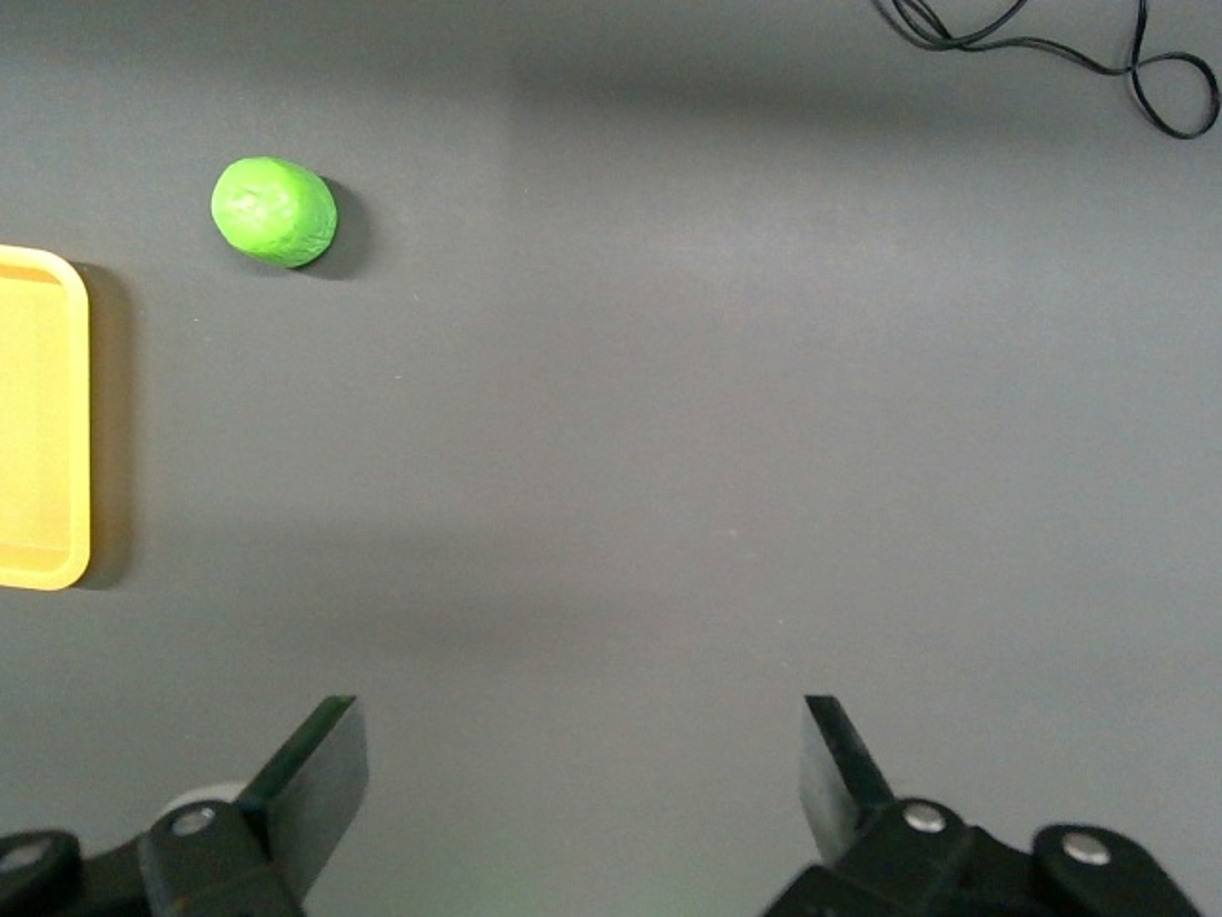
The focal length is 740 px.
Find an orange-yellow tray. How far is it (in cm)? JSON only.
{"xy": [44, 304], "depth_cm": 57.1}
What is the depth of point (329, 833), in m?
0.13
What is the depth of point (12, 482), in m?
0.59
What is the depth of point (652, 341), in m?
0.57
